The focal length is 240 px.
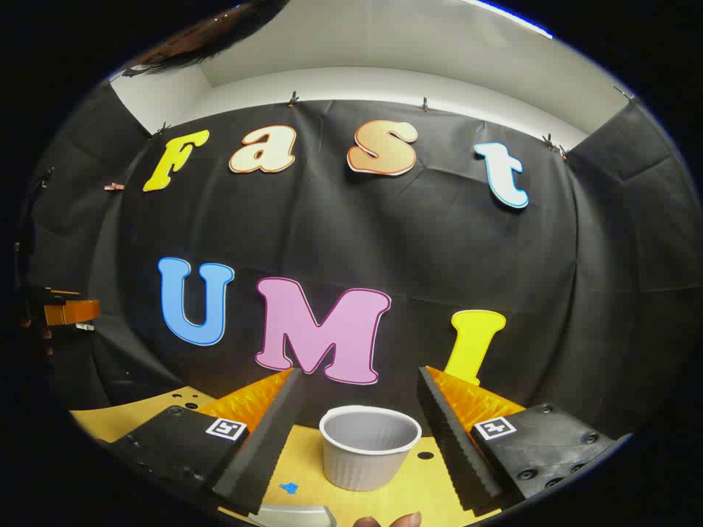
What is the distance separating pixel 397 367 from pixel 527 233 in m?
0.651

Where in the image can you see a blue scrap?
[288, 487]

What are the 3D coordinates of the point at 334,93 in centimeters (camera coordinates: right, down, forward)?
(-9.1, -90.1, 81.7)

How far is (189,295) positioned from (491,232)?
1.056 m

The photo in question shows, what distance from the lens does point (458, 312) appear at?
24.42 inches

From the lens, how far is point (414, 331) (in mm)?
632

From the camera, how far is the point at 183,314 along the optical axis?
69.4 cm

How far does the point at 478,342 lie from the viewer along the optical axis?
1.967 ft

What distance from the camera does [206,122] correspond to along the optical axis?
0.776m

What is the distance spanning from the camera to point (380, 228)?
0.675 m

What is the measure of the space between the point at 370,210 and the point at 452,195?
266mm

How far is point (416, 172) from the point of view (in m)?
0.676

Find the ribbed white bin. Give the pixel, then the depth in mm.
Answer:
[371, 446], 502 mm

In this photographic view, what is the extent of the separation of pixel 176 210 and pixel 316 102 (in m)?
0.765

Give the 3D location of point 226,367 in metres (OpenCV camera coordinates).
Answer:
(-0.449, 0.412, 0.673)

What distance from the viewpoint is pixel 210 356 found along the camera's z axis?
67.9cm
